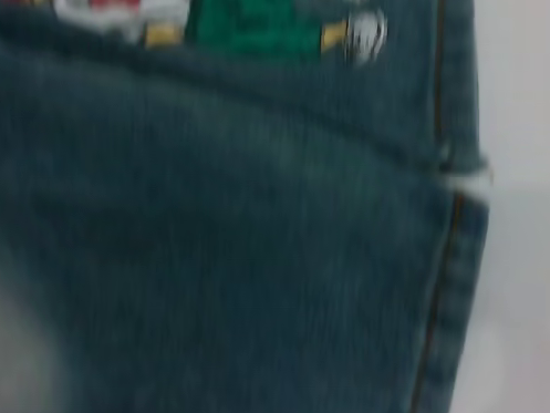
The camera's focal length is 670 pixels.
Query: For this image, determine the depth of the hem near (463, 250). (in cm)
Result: around 25.2 centimetres
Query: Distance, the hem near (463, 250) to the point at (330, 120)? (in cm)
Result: around 7.3 centimetres
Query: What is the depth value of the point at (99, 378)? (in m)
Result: around 0.230 metres
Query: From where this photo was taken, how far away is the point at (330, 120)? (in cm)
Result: around 26.9 centimetres
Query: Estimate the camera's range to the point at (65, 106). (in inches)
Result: around 10.1 inches
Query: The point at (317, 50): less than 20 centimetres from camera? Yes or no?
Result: no
